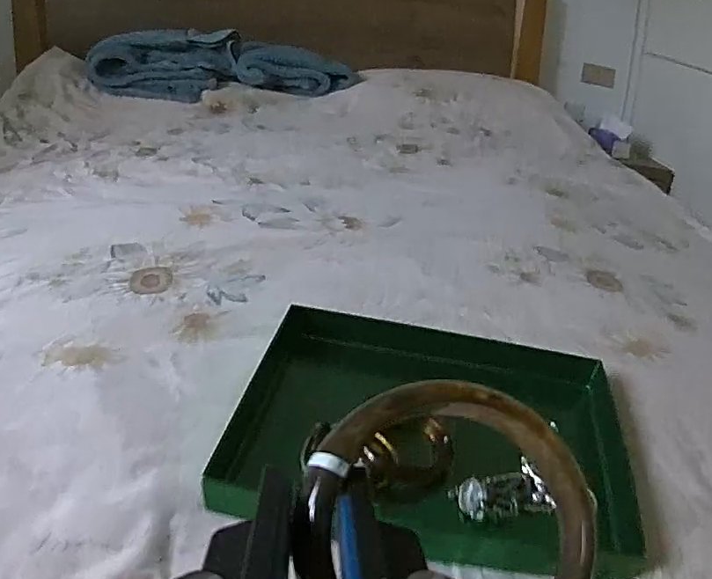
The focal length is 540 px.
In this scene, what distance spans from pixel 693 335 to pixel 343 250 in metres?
0.459

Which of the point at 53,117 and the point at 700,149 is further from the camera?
the point at 700,149

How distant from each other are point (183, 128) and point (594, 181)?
964 millimetres

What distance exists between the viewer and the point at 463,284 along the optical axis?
62.8 cm

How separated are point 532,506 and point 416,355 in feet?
0.619

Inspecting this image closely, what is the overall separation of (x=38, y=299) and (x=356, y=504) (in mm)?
562

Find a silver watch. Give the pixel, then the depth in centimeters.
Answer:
[500, 496], 35.7 centimeters

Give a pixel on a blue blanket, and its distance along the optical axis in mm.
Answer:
(209,65), 1358 mm

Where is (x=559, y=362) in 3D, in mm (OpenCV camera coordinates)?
(191, 66, 480)

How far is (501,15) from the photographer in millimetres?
1714

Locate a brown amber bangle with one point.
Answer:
[579, 512]

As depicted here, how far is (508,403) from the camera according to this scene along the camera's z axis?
127 mm

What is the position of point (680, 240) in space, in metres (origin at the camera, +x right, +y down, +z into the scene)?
(0.599, -0.102, 0.868)

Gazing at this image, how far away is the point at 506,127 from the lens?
54.44 inches

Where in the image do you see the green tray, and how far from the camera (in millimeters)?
(253, 415), 407 millimeters

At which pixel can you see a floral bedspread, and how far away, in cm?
[16,318], 49.8 cm

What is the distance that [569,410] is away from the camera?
45.6 centimetres

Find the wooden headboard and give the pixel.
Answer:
(280,2)

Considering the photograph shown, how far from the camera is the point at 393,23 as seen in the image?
1.671 metres

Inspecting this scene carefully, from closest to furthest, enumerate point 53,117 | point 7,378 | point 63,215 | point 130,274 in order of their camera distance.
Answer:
point 7,378 → point 130,274 → point 63,215 → point 53,117

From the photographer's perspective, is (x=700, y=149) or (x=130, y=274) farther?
(x=700, y=149)

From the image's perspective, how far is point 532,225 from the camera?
82.0 centimetres

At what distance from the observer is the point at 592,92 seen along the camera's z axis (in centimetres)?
198.6
